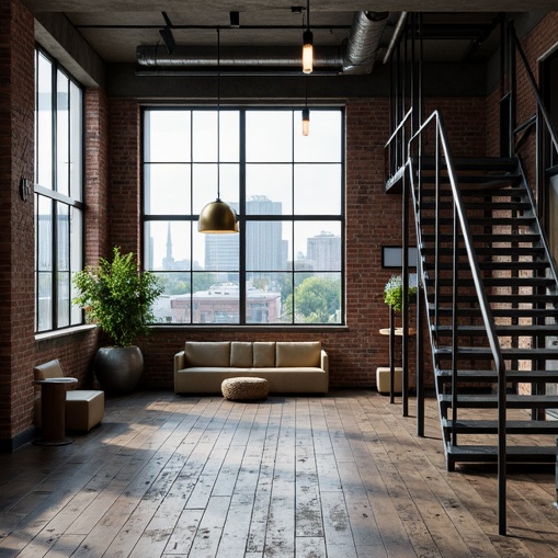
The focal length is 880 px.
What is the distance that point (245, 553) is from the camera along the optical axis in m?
4.56

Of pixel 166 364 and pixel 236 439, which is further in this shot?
pixel 166 364

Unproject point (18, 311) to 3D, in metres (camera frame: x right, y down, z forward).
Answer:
(-2.16, 0.27, 7.39)

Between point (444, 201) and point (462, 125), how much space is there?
1.91m

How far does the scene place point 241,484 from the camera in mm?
6103

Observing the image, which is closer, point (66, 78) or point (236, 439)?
point (236, 439)

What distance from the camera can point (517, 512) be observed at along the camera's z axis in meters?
5.24

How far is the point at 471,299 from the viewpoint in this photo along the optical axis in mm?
9559

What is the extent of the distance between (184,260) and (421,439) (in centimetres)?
510

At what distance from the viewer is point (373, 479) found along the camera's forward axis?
20.1 feet

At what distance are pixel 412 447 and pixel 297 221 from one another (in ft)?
16.7

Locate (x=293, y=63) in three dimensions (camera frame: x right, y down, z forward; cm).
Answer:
(18, -263, 1055)

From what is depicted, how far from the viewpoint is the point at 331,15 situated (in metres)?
9.32

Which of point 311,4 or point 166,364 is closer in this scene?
point 311,4

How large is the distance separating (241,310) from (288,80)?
3.11 metres

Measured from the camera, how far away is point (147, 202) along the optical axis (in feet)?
38.9

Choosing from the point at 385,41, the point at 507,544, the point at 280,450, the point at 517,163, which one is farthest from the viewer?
the point at 385,41

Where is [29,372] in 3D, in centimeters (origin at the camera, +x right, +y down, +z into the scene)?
(-218, 81, 779)

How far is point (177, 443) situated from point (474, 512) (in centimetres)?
316

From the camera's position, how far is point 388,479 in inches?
241

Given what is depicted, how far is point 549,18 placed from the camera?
8091 millimetres

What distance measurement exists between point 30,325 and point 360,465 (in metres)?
3.18

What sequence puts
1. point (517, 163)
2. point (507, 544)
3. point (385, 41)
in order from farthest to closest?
1. point (385, 41)
2. point (517, 163)
3. point (507, 544)
